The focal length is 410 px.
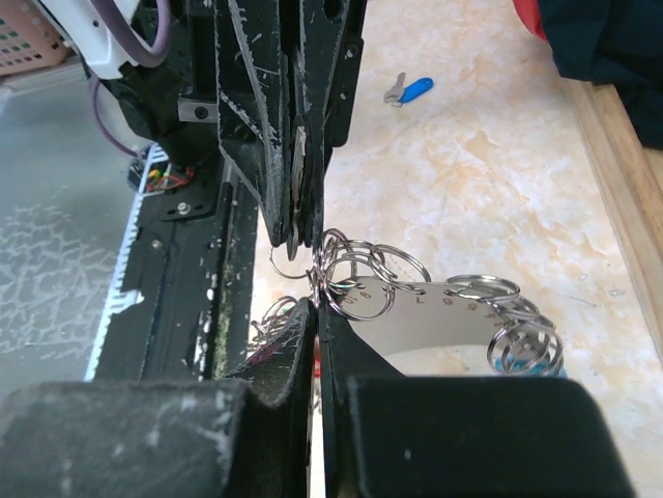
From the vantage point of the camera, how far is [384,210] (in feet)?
1.336

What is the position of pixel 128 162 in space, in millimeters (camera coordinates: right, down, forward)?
(-275, -122, 548)

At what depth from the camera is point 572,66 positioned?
342 millimetres

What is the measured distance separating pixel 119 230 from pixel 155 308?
5.23 inches

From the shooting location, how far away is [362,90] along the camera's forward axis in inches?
19.89

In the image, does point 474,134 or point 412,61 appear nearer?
point 474,134

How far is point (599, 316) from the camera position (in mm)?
308

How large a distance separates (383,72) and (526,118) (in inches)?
7.42

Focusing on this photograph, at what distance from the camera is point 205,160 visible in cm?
49.6

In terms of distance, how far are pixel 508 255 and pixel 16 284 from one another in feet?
1.792

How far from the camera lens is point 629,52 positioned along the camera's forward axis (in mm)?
341

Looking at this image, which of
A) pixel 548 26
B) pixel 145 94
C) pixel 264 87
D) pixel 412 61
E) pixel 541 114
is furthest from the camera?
pixel 412 61

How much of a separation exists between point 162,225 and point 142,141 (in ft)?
0.552

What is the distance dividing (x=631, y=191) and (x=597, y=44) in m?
0.131

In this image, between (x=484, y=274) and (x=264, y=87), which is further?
(x=484, y=274)

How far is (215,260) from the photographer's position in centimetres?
42.8

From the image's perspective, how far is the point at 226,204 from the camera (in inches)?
18.41

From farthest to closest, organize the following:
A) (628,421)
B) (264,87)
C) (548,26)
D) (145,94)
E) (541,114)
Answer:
(541,114) → (145,94) → (548,26) → (628,421) → (264,87)

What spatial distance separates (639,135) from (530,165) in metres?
0.089

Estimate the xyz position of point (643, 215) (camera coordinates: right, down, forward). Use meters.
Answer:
(0.225, -0.027, 0.288)

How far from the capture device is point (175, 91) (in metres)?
0.406

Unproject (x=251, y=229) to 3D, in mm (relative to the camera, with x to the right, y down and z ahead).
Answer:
(-89, -25, 453)
